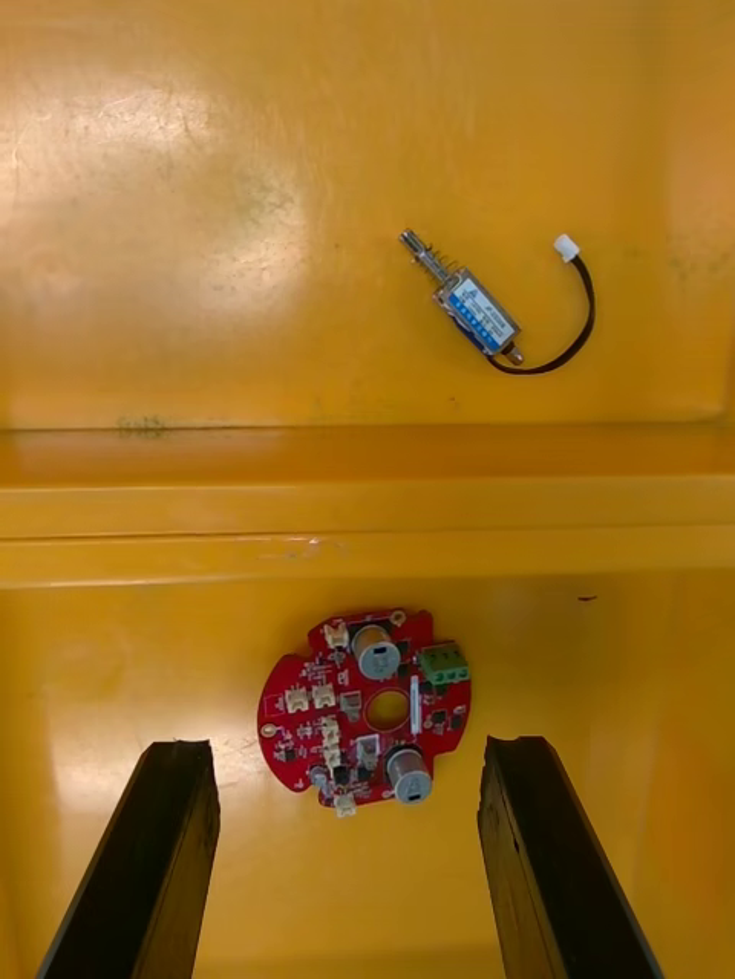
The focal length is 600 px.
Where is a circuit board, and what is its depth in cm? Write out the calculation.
Location: (328, 719)
Edge pixels: (259, 727), (468, 698)
Span in the image = sqrt((468 - 259)^2 + (727 - 698)^2) = 211 px
Actual span ≈ 9.0 cm
Depth = focal length * actual span / span in the image = 600 * 9.0 / 211 = 25.6 cm
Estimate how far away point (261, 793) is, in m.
0.27
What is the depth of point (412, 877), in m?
0.29
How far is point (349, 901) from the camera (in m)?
0.29
